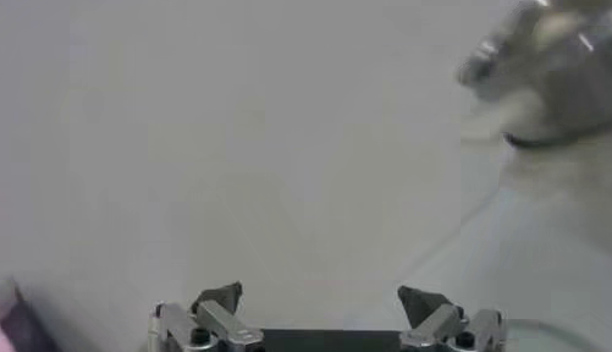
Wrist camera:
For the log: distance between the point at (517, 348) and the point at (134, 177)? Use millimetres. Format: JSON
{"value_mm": 573}
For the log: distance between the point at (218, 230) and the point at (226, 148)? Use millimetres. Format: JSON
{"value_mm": 134}
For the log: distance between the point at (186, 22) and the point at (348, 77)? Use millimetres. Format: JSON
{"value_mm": 262}
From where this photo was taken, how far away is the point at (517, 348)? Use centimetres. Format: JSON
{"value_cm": 37.0}
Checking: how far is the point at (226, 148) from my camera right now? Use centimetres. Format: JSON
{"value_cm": 63.9}
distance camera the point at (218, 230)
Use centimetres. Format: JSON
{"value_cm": 65.3}
